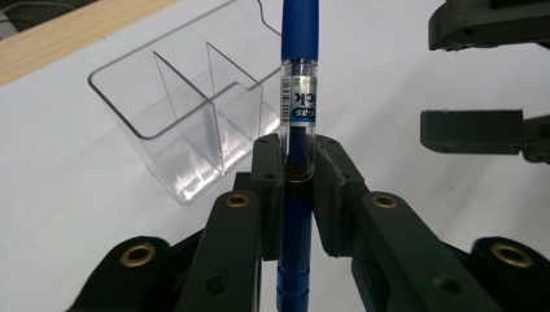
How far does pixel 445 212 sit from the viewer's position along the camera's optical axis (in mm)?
244

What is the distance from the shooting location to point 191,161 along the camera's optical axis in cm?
18.8

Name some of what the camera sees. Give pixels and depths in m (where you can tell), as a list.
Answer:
- blue pen (298, 98): 0.097 m
- clear organiser (165, 122)

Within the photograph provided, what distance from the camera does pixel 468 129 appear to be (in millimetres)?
135

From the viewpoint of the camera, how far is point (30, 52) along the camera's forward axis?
32.3 centimetres

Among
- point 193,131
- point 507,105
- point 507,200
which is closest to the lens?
point 193,131

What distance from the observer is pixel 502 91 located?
0.325 metres

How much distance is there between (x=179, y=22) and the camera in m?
0.337

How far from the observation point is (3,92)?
0.882 ft

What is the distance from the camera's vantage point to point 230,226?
64mm

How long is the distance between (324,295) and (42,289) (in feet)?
0.648

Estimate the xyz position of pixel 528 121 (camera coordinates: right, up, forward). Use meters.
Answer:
(0.119, 0.016, 0.132)

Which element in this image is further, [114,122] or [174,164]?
[114,122]

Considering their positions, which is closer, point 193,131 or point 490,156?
point 193,131

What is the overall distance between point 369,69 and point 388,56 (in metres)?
0.038

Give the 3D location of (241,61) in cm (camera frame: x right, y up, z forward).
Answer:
(-2.8, 8.0, 24.0)

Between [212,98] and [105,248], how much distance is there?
0.145 m

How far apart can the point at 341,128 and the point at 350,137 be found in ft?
0.043
